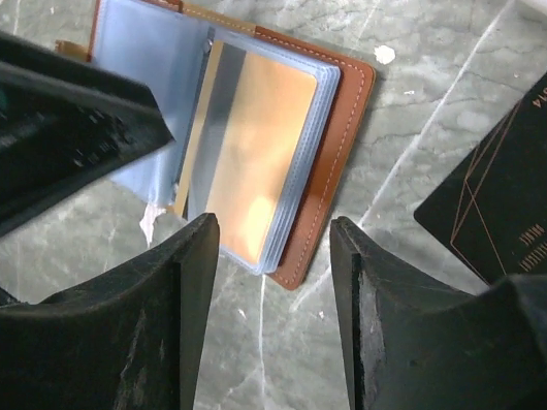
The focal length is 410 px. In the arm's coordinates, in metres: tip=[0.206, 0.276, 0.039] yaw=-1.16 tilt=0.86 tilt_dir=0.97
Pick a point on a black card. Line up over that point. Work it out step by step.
Black card: at (523, 208)
Going straight down, the gripper lands at: (313, 206)
Gap right in the image ~ 0.077 m
Gap up in the image ~ 0.009 m
Image right, in the arm's axes = (cos(yaw), sin(yaw)) = (cos(-1.16), sin(-1.16)) = (0.399, -0.917)
Image up, in the arm's axes = (-sin(yaw), cos(yaw)) = (0.917, 0.399)
Move = gap right * image right + gap up * image up = 0.077 * (0.399, -0.917) + 0.009 * (0.917, 0.399) = (0.039, -0.067) m
New position = tip + move = (0.206, 0.276) + (0.039, -0.067) = (0.245, 0.209) m
Distance to move = sqrt(0.039**2 + (-0.067)**2) = 0.078 m
Lined up before moving (within 0.02 m)? 0.078 >= 0.02, so no
